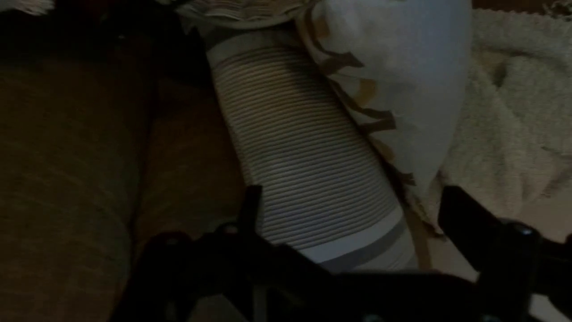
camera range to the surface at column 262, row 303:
98 mm.
